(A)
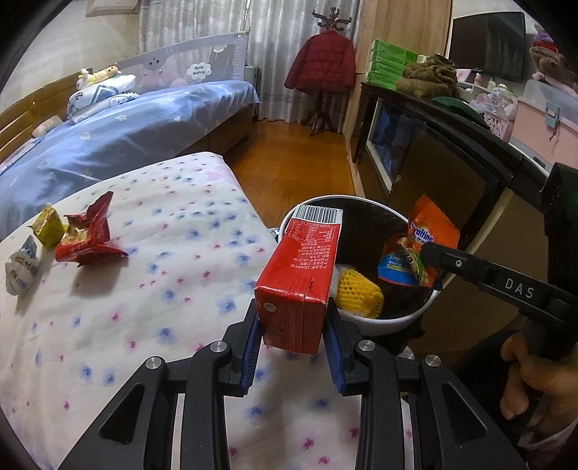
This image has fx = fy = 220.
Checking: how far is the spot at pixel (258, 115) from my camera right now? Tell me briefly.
About 82.6 in.
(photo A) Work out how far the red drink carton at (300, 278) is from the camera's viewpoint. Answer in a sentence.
The camera is 3.6 in from the red drink carton at (300, 278).
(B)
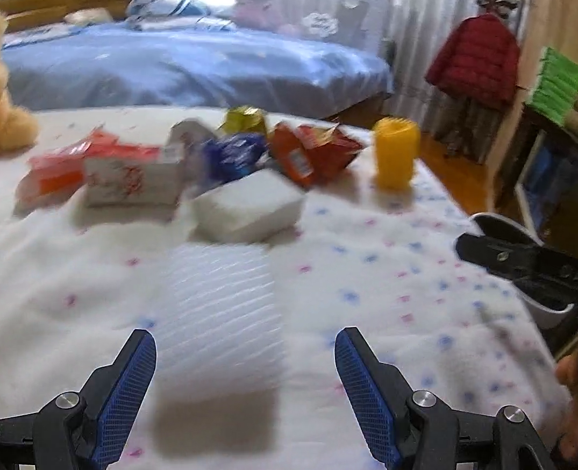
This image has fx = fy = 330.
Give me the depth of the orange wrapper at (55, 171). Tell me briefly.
Estimated at 10.5 in.
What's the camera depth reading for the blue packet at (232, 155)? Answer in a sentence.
Its depth is about 12.4 in.
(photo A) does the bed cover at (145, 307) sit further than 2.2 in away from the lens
Yep
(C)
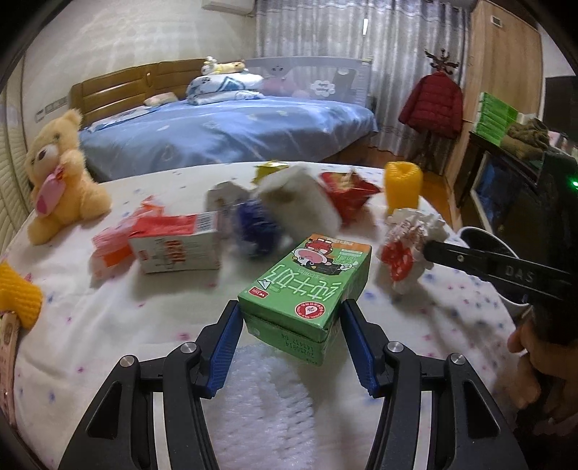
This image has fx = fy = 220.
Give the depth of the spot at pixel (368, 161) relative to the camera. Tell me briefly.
73.5 in, roughly.
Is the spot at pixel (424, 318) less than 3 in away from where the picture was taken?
Nope
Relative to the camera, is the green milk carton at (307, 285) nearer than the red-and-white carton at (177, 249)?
Yep
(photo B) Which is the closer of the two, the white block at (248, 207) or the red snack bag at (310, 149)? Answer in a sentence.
I'd say the white block.
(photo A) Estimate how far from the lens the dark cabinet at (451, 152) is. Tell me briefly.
Roughly 12.4 in from the viewpoint.
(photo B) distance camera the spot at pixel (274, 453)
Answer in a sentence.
The spot at pixel (274, 453) sits about 5.8 in away.
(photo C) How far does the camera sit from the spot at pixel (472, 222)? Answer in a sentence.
I'd say 33.3 in.
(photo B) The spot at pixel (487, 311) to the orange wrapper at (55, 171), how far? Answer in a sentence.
It comes to 17.5 in.
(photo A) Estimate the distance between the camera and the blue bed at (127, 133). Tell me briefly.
Looks like 17.4 in.
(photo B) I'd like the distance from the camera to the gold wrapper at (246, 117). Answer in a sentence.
It's about 15.7 in away.
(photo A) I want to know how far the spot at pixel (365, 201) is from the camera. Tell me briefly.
11.9 in from the camera.
